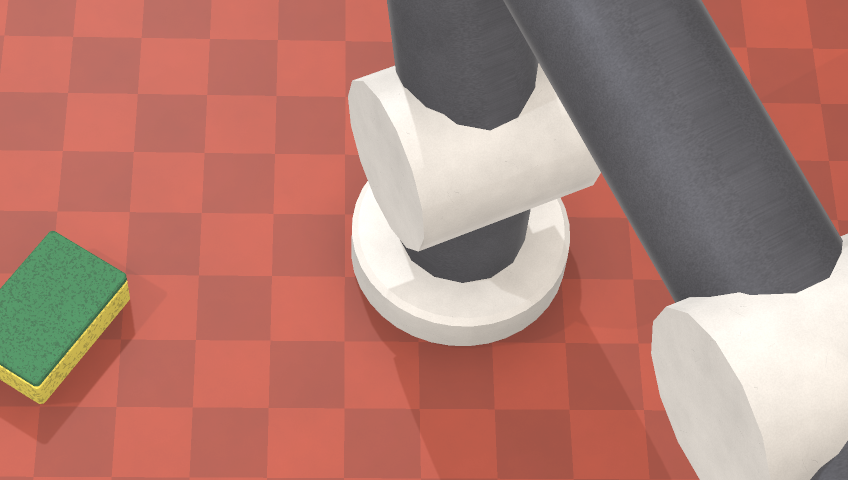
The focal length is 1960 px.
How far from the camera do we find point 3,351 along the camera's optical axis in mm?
1214

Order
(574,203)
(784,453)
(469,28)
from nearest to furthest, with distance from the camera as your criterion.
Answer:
(784,453)
(469,28)
(574,203)

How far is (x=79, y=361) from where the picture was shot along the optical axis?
4.097 ft

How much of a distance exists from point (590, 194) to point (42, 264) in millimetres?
369

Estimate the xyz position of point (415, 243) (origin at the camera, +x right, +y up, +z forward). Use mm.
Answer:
(-5, -2, 1162)

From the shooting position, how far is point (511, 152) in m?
1.13

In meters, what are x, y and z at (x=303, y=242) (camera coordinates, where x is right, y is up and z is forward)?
(-0.080, -0.002, 1.302)

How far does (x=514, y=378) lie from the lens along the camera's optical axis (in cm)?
125.9

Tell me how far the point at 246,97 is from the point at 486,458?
1.031 feet

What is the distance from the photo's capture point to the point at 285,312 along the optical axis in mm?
1274

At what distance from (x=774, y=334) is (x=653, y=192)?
0.297 ft

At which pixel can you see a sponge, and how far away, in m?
(55, 313), 1.229 m

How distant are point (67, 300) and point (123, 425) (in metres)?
0.09

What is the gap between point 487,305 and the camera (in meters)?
1.25

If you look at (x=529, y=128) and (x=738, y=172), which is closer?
(x=738, y=172)

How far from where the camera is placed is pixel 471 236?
3.944 feet

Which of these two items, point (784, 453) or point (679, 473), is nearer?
point (784, 453)

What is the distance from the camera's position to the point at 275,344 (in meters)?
1.26
